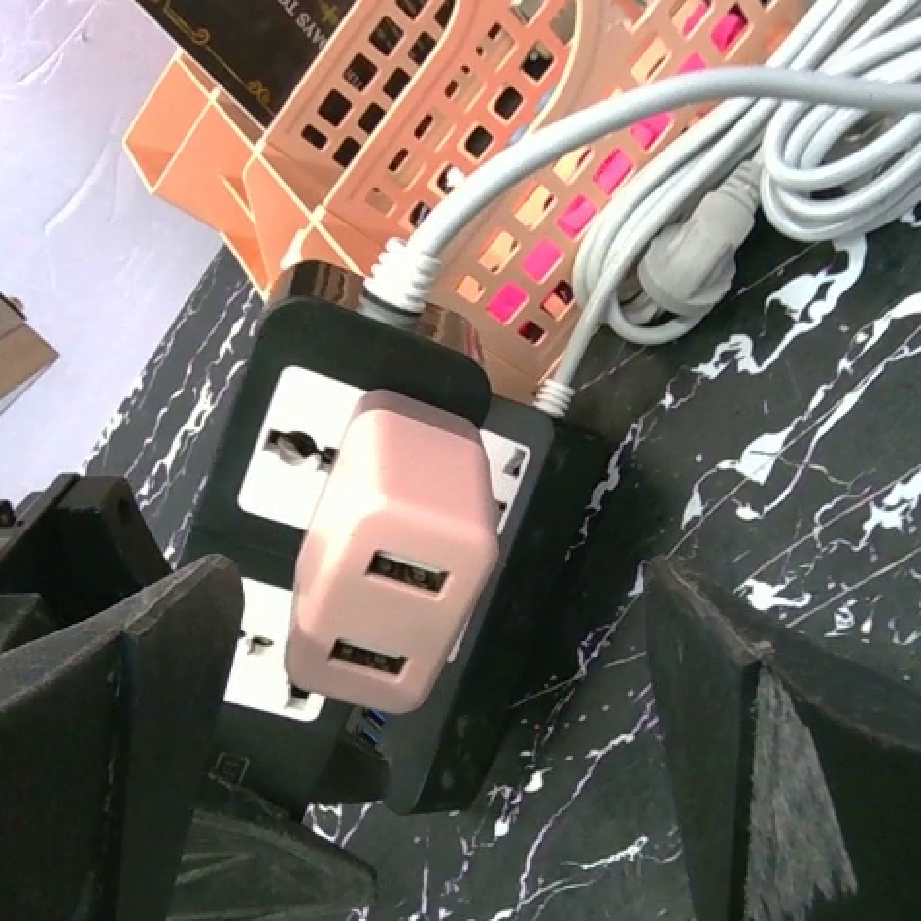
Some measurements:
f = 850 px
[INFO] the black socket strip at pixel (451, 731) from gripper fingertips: 175 millimetres
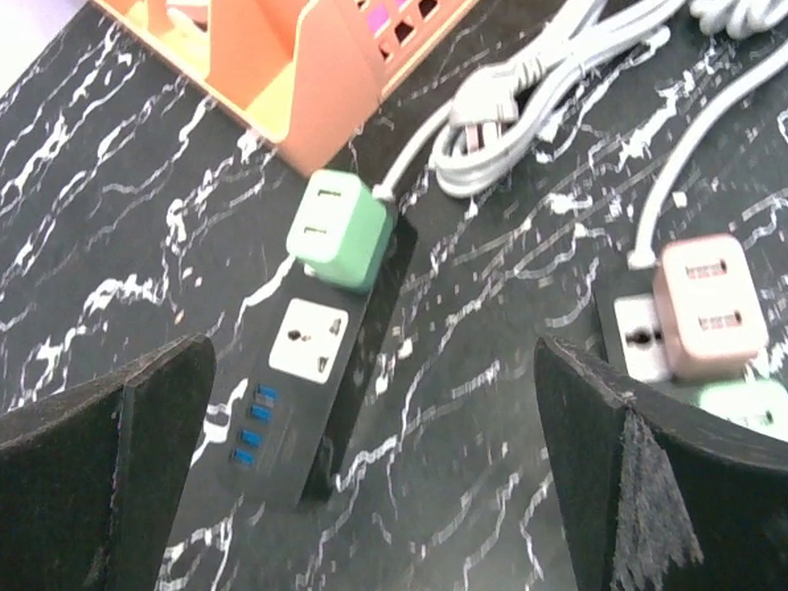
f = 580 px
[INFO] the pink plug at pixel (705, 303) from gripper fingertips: 114 millimetres
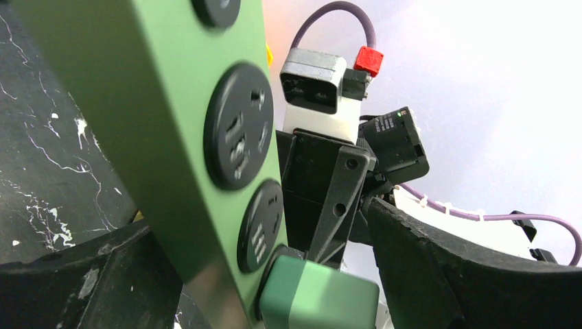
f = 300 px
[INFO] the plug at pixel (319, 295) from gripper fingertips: 60 millimetres
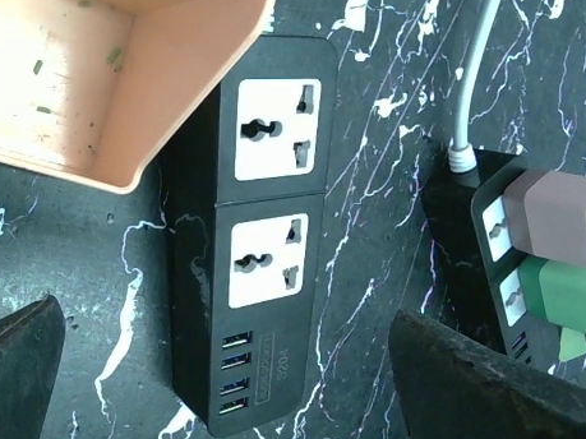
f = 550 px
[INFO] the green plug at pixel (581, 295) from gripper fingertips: 225 millimetres
